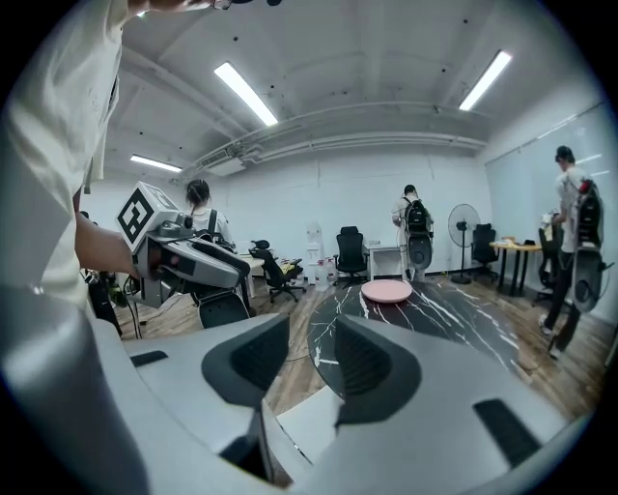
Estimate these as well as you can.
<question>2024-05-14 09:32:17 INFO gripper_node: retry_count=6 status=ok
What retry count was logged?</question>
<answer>A retry count of 6.</answer>
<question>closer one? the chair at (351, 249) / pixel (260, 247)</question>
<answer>Pixel (260, 247)</answer>
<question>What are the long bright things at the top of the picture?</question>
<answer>They are ceiling lights.</answer>
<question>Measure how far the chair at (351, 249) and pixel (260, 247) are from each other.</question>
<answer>1.64 meters</answer>
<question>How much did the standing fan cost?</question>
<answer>The photo can't tell me the fan's price.</answer>
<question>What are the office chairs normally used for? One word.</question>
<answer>Sitting</answer>
